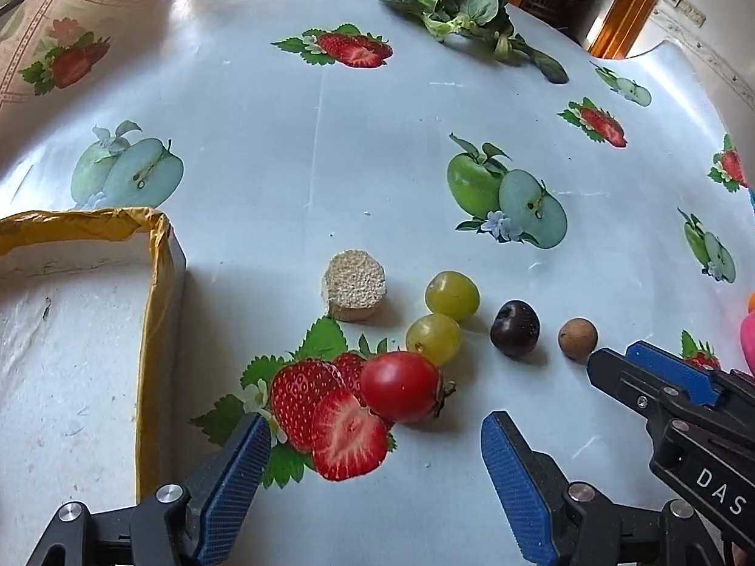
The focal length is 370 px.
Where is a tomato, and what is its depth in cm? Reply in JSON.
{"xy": [400, 386], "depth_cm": 14.3}
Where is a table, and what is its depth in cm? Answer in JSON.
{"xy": [332, 121], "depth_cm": 21.5}
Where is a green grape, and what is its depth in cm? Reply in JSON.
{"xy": [433, 336], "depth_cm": 16.0}
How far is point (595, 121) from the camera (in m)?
0.289
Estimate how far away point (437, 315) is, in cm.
16.5
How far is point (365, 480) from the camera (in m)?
0.147
